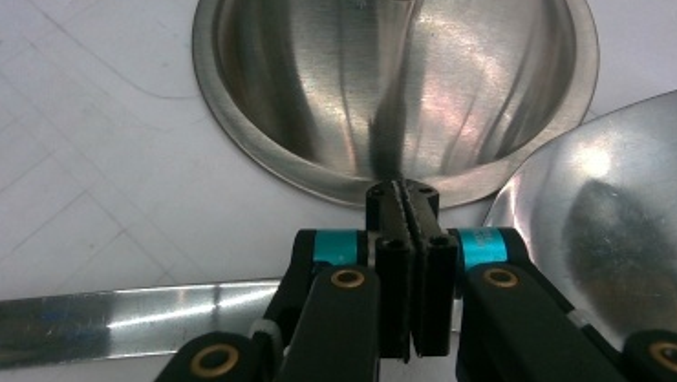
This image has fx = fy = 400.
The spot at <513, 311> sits 5.9 cm from the camera.
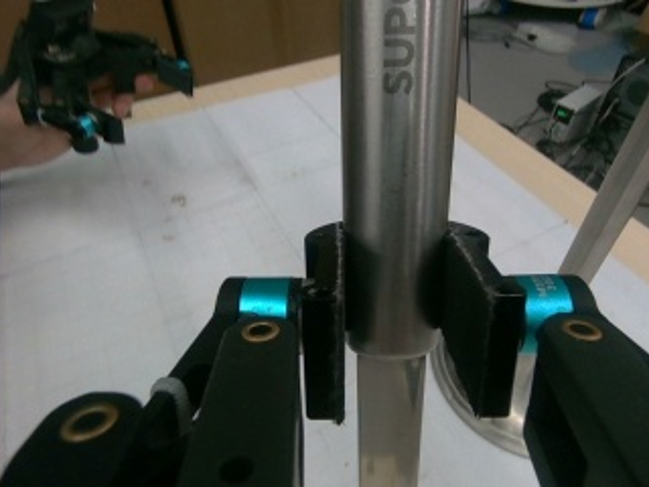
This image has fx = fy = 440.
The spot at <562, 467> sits 6.3 cm from the camera.
